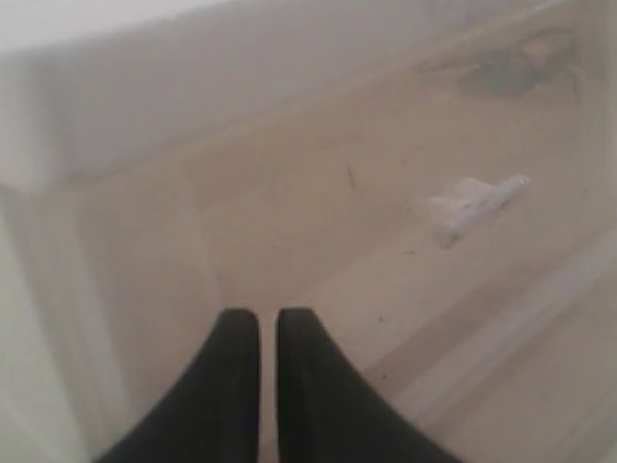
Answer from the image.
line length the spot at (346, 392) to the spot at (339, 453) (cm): 1.5
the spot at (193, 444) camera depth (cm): 7.7
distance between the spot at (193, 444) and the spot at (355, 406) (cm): 1.9
